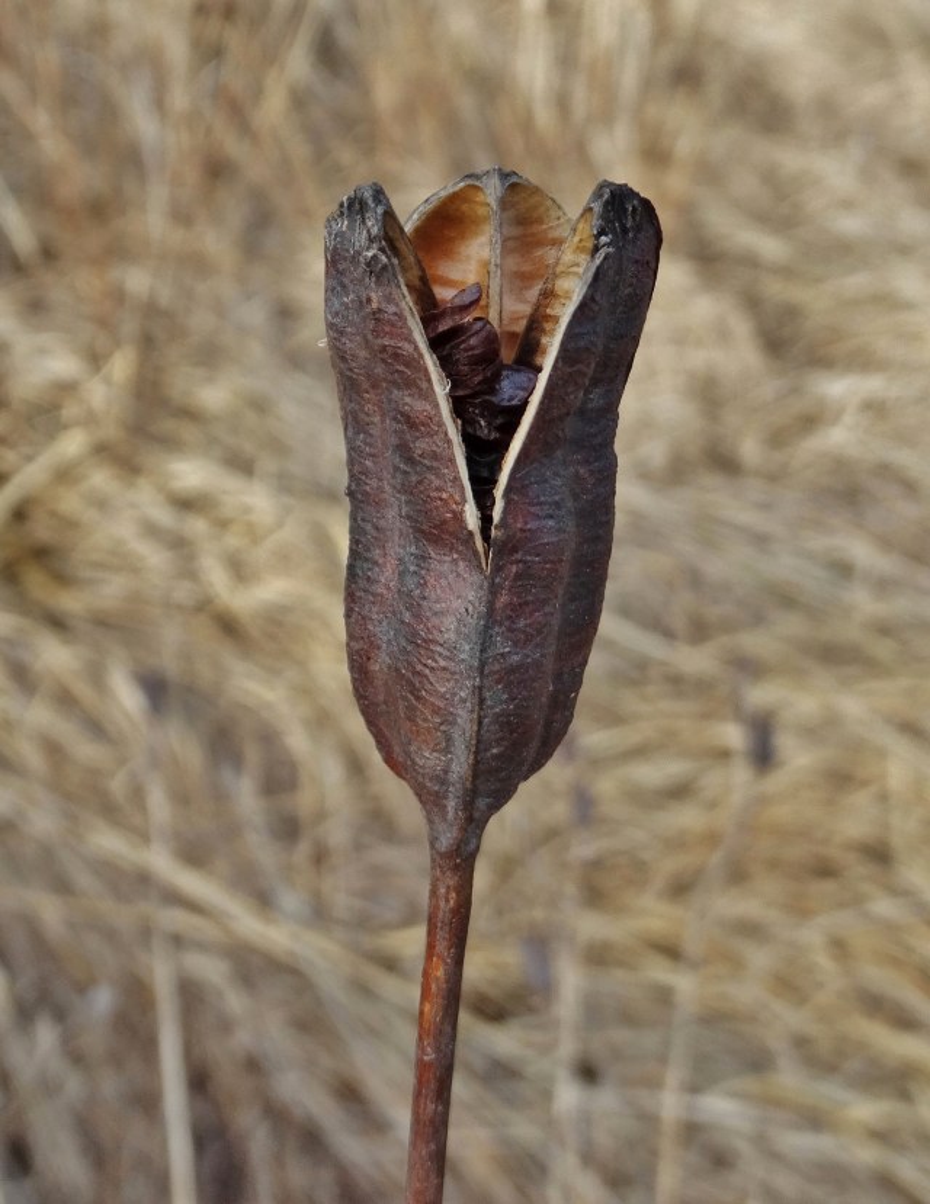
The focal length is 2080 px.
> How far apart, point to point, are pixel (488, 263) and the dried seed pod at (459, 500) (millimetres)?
Roughly 26 millimeters
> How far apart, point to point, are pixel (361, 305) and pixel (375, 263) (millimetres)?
Roughly 3 millimeters
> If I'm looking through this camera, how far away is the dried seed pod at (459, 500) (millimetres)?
Roughly 128 millimeters
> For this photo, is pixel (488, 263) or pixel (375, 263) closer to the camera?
Pixel (375, 263)
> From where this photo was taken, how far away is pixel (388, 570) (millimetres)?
Roughly 137 millimeters
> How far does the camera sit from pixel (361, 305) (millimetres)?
Roughly 127 millimeters
